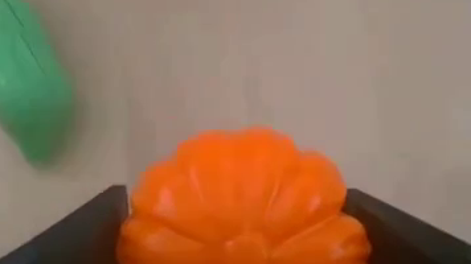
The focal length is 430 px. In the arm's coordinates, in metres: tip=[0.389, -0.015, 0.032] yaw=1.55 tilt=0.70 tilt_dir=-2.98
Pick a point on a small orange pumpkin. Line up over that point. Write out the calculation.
Small orange pumpkin: at (241, 247)
Where the gripper would land: (238, 212)
Error right in the picture ≈ 0.001 m
Error up in the picture ≈ -0.011 m
Picture right, in the arm's axes = (cos(yaw), sin(yaw)) = (cos(1.55), sin(1.55)) = (0.021, 1.000)
Picture up, in the arm's axes = (-sin(yaw), cos(yaw)) = (-1.000, 0.021)
Move = error right × picture right + error up × picture up = 0.001 × (0.021, 1.000) + (-0.011) × (-1.000, 0.021) = (0.011, 0.001) m
New position = tip + move = (0.389, -0.015) + (0.011, 0.001) = (0.400, -0.014) m
Distance to move = √(0.011² + 0.001²) = 0.011 m
Lined up before moving (within 0.02 m)? 0.011 < 0.02, so yes
